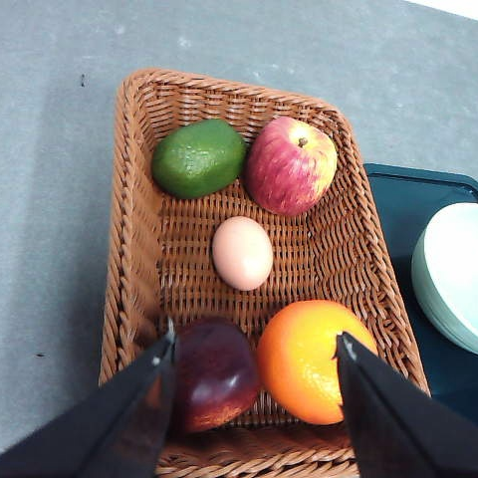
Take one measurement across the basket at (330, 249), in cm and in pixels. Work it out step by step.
Physical size ≈ 19.8 cm
Edges: (111, 225), (380, 232)
Apparent size = √((380 − 111)² + (232 − 225)²) = 269 px
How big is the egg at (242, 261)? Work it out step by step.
Physical size ≈ 5.7 cm
Edges: (242, 216), (242, 290)
Apparent size = 290 − 216 = 74 px
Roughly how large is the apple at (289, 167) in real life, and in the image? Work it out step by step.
Physical size ≈ 7.5 cm
Edges: (269, 209), (311, 125)
Apparent size = √((311 − 269)² + (209 − 125)²) = 94 px
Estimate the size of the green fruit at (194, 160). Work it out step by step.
Physical size ≈ 7.6 cm
Edges: (152, 174), (244, 144)
Apparent size = √((244 − 152)² + (174 − 144)²) = 97 px
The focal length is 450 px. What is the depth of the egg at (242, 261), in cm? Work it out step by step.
Depth = focal length × physical size ÷ apparent size = 450 × 5.7 ÷ 74 = 34.7 cm
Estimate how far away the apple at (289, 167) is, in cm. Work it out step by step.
Depth = focal length × physical size ÷ apparent size = 450 × 7.5 ÷ 94 = 35.9 cm
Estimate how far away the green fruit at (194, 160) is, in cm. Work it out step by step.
Depth = focal length × physical size ÷ apparent size = 450 × 7.6 ÷ 97 = 35.3 cm
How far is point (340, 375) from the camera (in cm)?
12.0
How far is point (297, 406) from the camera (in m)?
0.272
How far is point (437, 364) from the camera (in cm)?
38.3
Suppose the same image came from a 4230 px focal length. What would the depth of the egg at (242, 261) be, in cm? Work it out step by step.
Depth = focal length × physical size ÷ apparent size = 4230 × 5.7 ÷ 74 = 325.8 cm
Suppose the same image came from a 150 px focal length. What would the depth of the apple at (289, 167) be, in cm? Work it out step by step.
Depth = focal length × physical size ÷ apparent size = 150 × 7.5 ÷ 94 = 12.0 cm
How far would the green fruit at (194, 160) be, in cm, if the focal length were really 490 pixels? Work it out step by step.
Depth = focal length × physical size ÷ apparent size = 490 × 7.6 ÷ 97 = 38.4 cm
